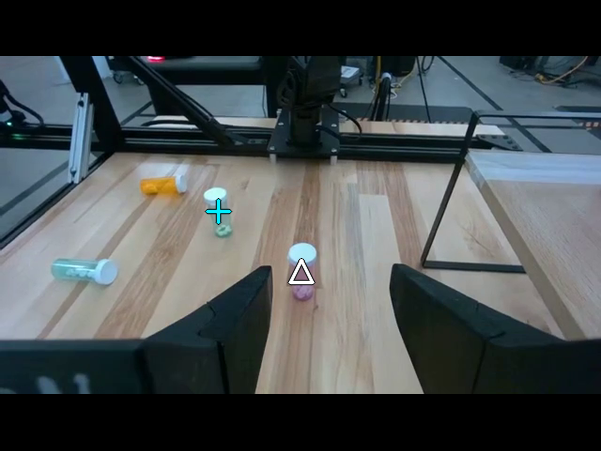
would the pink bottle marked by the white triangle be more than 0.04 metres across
no
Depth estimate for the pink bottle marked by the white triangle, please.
0.288 metres
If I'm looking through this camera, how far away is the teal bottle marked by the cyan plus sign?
0.368 metres
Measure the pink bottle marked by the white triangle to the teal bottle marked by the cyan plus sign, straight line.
0.143 metres
